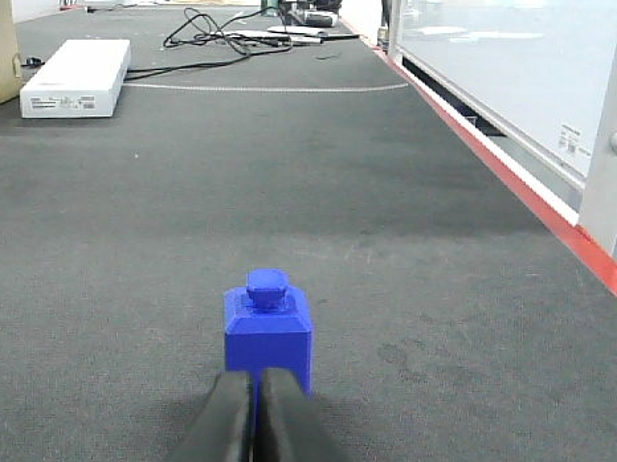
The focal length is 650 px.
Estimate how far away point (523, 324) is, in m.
0.477
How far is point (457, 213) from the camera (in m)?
0.681
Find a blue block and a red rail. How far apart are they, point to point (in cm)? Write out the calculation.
Blue block: at (268, 335), depth ≈ 33.7 cm
Red rail: at (573, 244), depth ≈ 61.2 cm
Offset across the image ≈ 29.2 cm
Depth offset = 61.2 − 33.7 = 27.5 cm
Distance = √(offset across the image² + depth offset²) = √(29.2² + 27.5²) = 40.1 cm
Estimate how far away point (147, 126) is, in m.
1.013
